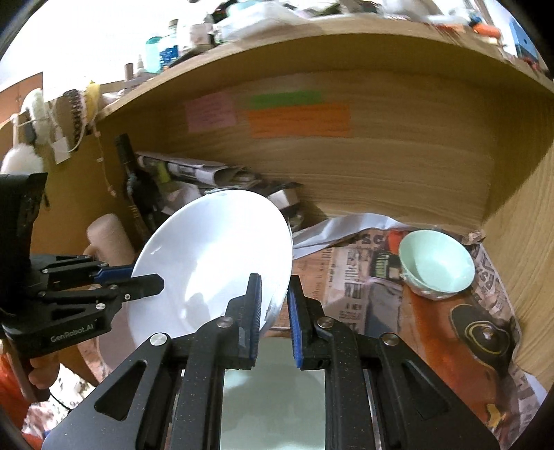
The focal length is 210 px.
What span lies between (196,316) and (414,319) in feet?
0.92

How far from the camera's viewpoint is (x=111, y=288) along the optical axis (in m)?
0.12

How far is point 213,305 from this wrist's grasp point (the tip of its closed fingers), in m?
0.07

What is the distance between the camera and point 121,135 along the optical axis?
280 mm

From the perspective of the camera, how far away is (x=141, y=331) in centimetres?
13.2

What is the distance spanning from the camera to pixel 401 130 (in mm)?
298

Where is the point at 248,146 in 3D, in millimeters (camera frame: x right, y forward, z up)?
(-51, 440, 181)

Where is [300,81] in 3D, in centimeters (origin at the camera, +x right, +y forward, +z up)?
(5.2, 32.1, 26.9)

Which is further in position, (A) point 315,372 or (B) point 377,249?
(B) point 377,249

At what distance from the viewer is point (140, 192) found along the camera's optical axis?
1.069ft

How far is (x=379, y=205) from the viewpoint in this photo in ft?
1.29

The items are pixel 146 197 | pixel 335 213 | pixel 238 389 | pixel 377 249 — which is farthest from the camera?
pixel 335 213

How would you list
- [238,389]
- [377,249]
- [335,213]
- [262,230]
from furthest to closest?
1. [335,213]
2. [377,249]
3. [238,389]
4. [262,230]

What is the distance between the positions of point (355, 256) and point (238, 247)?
265 millimetres

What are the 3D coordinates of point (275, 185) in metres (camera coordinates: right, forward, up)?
(0.007, 0.418, 0.087)

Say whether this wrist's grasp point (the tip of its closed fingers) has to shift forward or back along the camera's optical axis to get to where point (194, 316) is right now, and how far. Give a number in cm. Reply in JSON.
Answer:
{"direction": "forward", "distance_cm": 3.3}

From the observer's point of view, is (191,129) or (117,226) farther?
(191,129)

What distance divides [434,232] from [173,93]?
535 mm

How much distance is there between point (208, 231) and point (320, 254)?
249 mm

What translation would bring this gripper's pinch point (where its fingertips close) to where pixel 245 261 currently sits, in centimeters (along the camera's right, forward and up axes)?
(-2.2, 4.2, 1.0)

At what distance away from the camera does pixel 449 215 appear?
1.073 feet

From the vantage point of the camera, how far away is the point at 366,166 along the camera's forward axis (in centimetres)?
36.5

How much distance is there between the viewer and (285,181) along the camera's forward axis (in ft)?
1.48

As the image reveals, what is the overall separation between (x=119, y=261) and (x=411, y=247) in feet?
1.80

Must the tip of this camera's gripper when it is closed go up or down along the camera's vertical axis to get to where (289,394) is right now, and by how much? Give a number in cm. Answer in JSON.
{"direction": "down", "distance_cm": 14.4}

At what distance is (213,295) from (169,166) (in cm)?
31.7

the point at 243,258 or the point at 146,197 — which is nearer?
the point at 243,258
